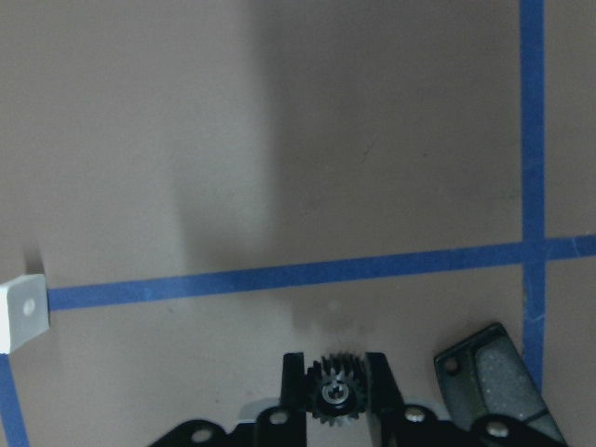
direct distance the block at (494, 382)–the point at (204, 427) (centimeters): 14.0
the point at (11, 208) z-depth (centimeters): 18.0
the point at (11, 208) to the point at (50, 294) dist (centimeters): 4.0
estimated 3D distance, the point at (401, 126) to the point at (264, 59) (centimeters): 6.2
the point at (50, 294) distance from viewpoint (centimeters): 18.8
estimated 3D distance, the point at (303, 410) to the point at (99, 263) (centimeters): 11.6
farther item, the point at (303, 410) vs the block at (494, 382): block at (494, 382)
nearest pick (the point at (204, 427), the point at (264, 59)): point at (204, 427)
